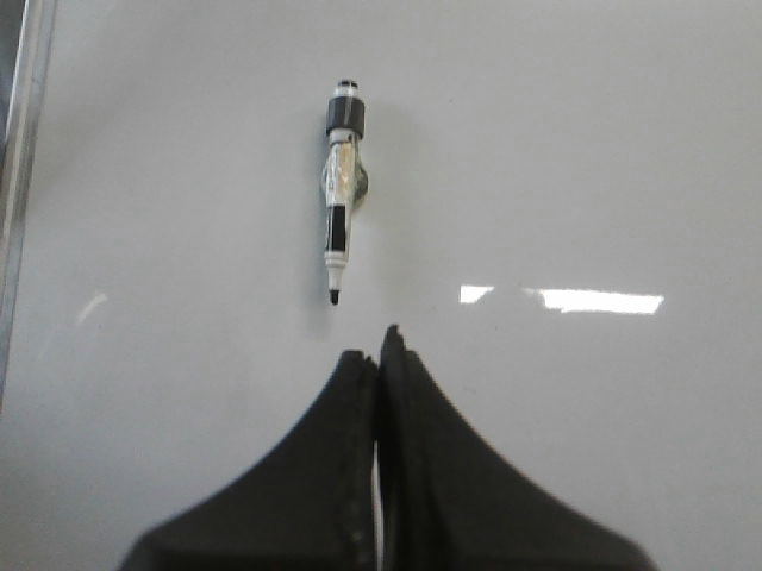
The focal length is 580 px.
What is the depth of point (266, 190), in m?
0.385
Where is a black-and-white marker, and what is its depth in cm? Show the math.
Pixel: (339, 192)
Edges: (344, 80), (344, 269)
Size in the image = 269 - 80 = 189 px
True size ≈ 12.0 cm
Distance = focal length × true size / size in the image = 580 × 12.0 / 189 = 36.8 cm
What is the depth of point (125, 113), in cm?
39.8
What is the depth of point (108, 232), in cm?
38.5
